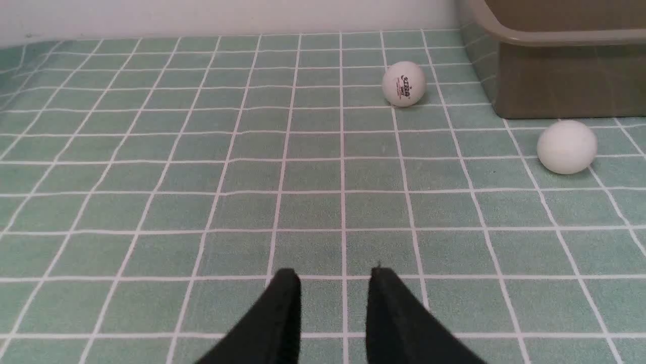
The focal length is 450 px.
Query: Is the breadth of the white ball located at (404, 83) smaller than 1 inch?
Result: no
